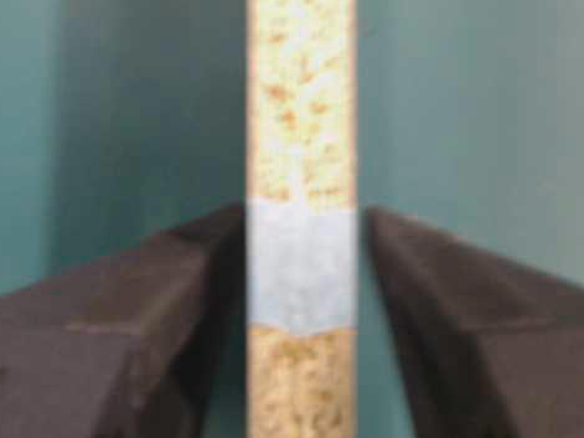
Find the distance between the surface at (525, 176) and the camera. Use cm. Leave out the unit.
16.7
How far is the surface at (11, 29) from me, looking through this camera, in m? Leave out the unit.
0.171
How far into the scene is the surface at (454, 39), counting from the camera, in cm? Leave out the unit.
16.7
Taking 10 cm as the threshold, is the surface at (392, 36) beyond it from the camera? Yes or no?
yes
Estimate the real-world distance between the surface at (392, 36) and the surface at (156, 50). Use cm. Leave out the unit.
5.1
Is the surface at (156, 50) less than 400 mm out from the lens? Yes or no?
yes
